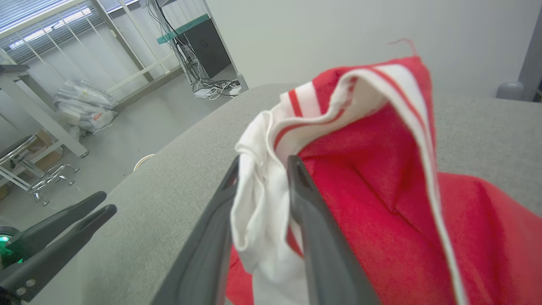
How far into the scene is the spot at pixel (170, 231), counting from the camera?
8.6in

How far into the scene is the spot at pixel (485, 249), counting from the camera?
4.9in

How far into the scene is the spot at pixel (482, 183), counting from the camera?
5.9in

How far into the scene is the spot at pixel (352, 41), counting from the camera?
21.6in

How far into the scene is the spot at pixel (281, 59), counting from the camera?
30.4in

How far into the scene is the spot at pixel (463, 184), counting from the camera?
6.1in

